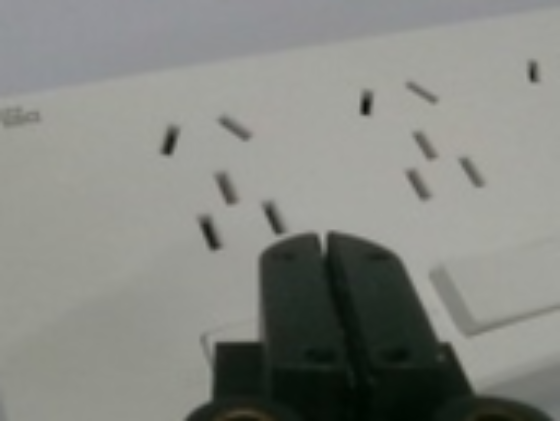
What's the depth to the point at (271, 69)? 17.0cm
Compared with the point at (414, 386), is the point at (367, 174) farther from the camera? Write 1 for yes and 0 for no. 1
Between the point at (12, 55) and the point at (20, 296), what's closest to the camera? the point at (20, 296)
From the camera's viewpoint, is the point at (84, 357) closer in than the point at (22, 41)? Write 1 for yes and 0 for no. 1
